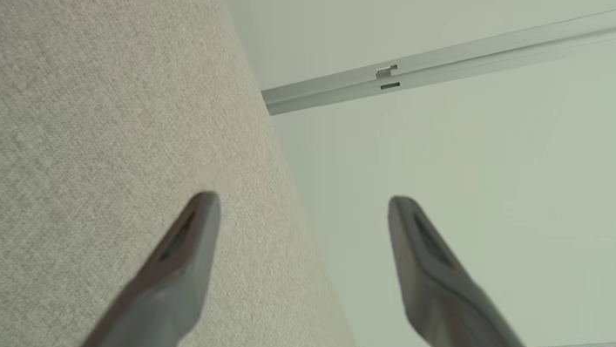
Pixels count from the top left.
The picture puts the point at (558,98) at a depth of 29.2 inches.
A string stretched from the point at (230,299) to the point at (360,64) would measure 21.3 inches.
The distance between the camera and the point at (456,130) comes out to 31.4 inches.
Relative to the camera, the point at (230,299) sits at a depth of 10.5 inches.
In this photo, of the point at (550,236) and the point at (360,64), the more distant one is the point at (550,236).
